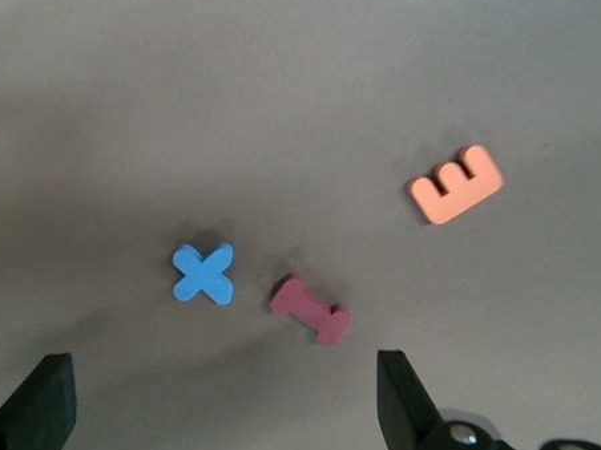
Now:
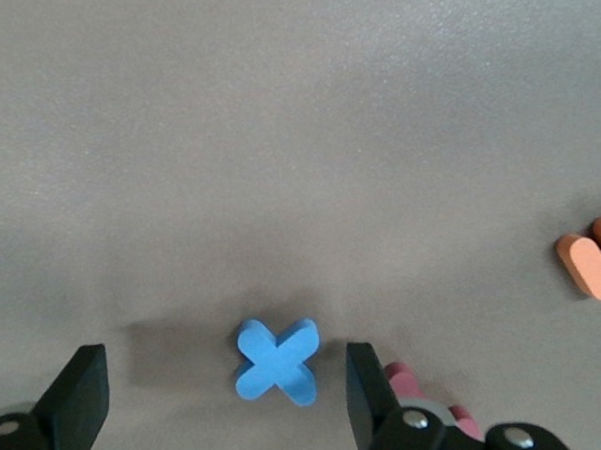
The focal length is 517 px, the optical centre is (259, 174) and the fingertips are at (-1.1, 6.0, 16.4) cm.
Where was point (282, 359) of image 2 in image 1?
[206, 270]
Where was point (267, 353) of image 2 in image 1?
[195, 267]
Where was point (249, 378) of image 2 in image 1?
[182, 286]
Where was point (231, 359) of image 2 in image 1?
[169, 273]
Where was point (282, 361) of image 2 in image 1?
[206, 272]
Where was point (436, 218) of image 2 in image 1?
[318, 167]
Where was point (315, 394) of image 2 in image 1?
[231, 295]
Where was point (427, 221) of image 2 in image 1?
[311, 169]
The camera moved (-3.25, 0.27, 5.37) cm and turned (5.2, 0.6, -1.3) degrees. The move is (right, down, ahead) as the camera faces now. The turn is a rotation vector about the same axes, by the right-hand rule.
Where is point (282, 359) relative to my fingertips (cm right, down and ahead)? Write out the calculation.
In image 1: (206, 270)
Lens distortion: small
Without the rotation = (206, 270) rotated by (-5.2, -0.6, 1.3) degrees = (197, 318)
Shift in x = 197 - 282 = -85 px
Pixels from centre = 197 - 259 = -62 px
Depth = (focal length · move right - pixels from centre · move ahead) / shift = (517 · (-3.25) - (-62) · 5.37) / (-85) = (-1680.25 - (-332.94)) / (-85) = -1347.31 / (-85) = 15.9 cm
Right of the camera = (x - centre x) · depth / focal length = (282 - 259) · 15.9 / 517 = 0.7 cm
Down from the camera = (y - centre y) · depth / focal length = (359 - 174) · 15.9 / 517 = 5.7 cm
Offset = (right, down, depth) - fingertips = (0.7, 5.7, 15.9) - (-1.1, 6.0, 16.4) = (1.8, -0.3, -0.5) cm
Is that point where the fingertips would close? yes
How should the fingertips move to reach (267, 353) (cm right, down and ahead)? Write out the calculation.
In image 1: (195, 267)
Lens distortion: small
Without the rotation = (195, 267) rotated by (-5.2, -0.6, 1.3) degrees = (185, 315)
Shift in x = 185 - 267 = -82 px
Pixels from centre = 185 - 259 = -74 px
Depth = (focal length · move right - pixels from centre · move ahead) / shift = (517 · (-3.25) - (-74) · 5.37) / (-82) = (-1680.25 - (-397.38)) / (-82) = -1282.87 / (-82) = 15.6 cm
Right of the camera = (x - centre x) · depth / focal length = (267 - 259) · 15.6 / 517 = 0.2 cm
Down from the camera = (y - centre y) · depth / focal length = (353 - 174) · 15.6 / 517 = 5.4 cm
Offset = (right, down, depth) - fingertips = (0.2, 5.4, 15.6) - (-1.1, 6.0, 16.4) = (1.3, -0.6, -0.8) cm
Is that point where the fingertips would close? yes
